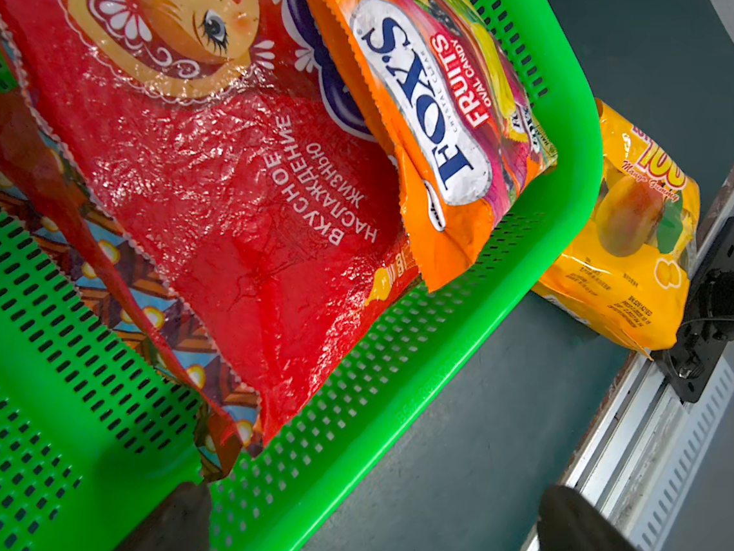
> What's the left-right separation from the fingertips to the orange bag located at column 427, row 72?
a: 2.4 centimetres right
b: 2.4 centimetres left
a
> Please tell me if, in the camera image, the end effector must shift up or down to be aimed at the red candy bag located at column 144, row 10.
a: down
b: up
b
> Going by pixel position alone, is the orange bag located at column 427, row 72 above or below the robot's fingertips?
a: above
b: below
a
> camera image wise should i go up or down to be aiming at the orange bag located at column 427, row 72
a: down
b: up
b
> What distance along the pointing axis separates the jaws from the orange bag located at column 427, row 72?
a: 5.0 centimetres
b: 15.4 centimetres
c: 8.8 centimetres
b
